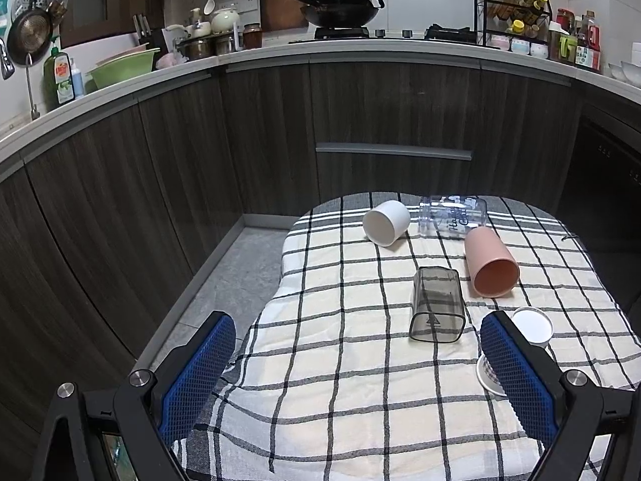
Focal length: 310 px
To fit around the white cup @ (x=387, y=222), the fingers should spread 8.5 centimetres.
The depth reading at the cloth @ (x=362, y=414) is 29.1 centimetres.
